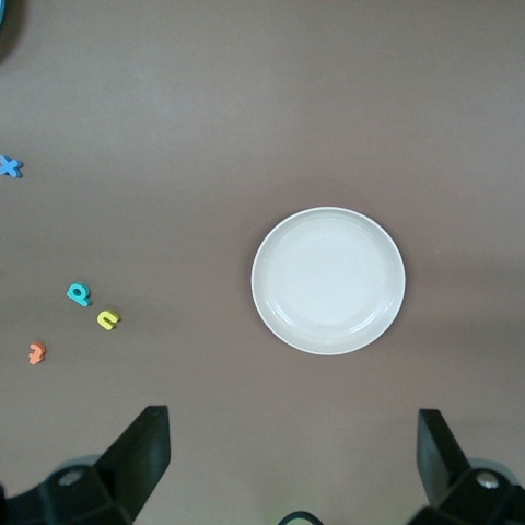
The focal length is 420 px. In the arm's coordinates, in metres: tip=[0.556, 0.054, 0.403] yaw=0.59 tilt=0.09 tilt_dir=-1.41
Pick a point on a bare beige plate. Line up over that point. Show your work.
Bare beige plate: at (328, 280)
Going straight down, the gripper lands at: (325, 248)
Offset right in the picture ≈ 0.003 m
Offset up in the picture ≈ -0.044 m
Picture right, in the arm's axes = (cos(yaw), sin(yaw)) = (cos(0.59), sin(0.59)) = (0.831, 0.556)
Picture up, in the arm's axes = (-sin(yaw), cos(yaw)) = (-0.556, 0.831)
Move = offset right × picture right + offset up × picture up = 0.003 × (0.831, 0.556) + (-0.044) × (-0.556, 0.831) = (0.027, -0.035) m
New position = tip + move = (0.556, 0.054) + (0.027, -0.035) = (0.583, 0.019) m
Distance to move = √(0.027² + (-0.035)²) = 0.044 m
Lined up before moving (within 0.02 m)? 0.044 ≥ 0.02, so no
